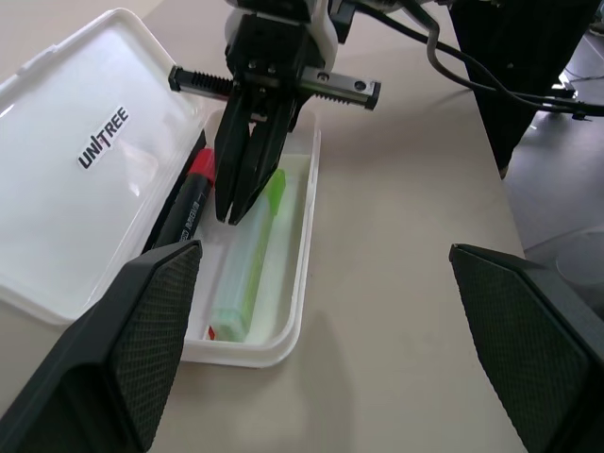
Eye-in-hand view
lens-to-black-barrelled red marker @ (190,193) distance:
23.6 centimetres.
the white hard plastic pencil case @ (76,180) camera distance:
20.0 centimetres.
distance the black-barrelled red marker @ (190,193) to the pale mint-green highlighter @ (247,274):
7.3 centimetres.
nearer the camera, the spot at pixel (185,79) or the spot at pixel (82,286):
The spot at pixel (82,286).
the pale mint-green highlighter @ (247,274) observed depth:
19.9 centimetres.
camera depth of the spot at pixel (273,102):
19.9 centimetres.
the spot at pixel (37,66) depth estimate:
19.8 centimetres.
